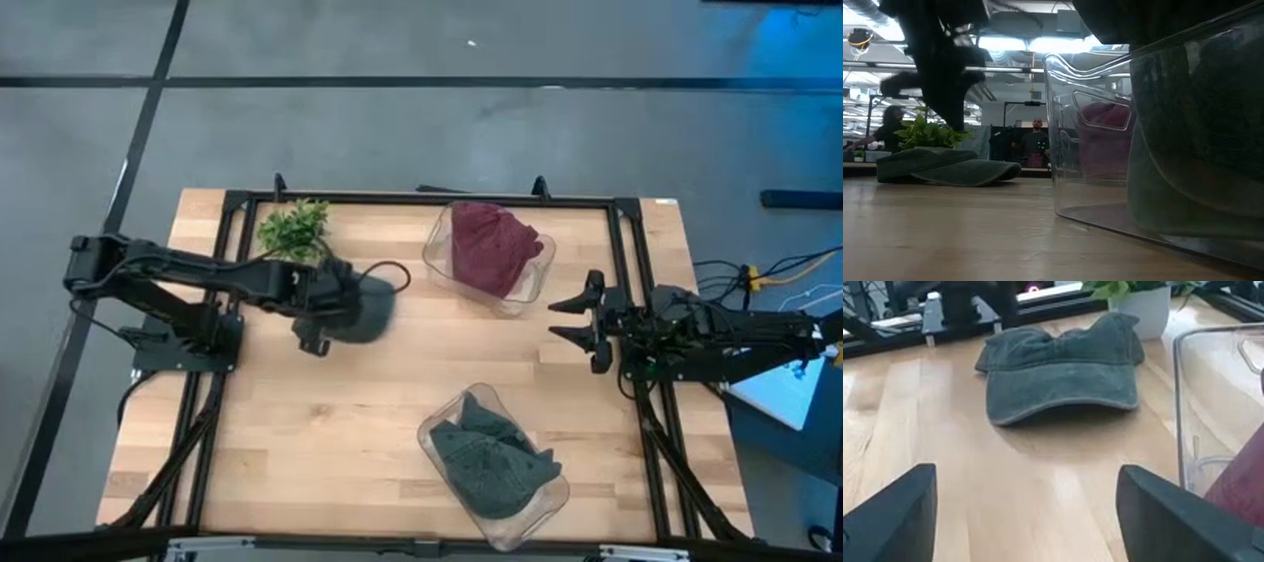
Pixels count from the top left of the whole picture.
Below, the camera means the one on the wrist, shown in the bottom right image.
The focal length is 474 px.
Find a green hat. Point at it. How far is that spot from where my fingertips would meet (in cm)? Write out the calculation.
Where the fingertips would meet: at (1031, 494), depth ≈ 10.9 cm
Green hat: at (1064, 369), depth ≈ 48.2 cm
Forward = object depth − fingertip depth = 48.2 − 10.9 = 37.3 cm
Right of the fingertips ≈ 7.0 cm
Down from the fingertips ≈ -6.4 cm
Distance = √(forward² + right² + down²) = √(37.3² + 7.0² + (-6.4)²) = 38.5 cm
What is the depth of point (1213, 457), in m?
0.387
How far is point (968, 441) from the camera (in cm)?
47.6
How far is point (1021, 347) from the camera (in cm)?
53.1
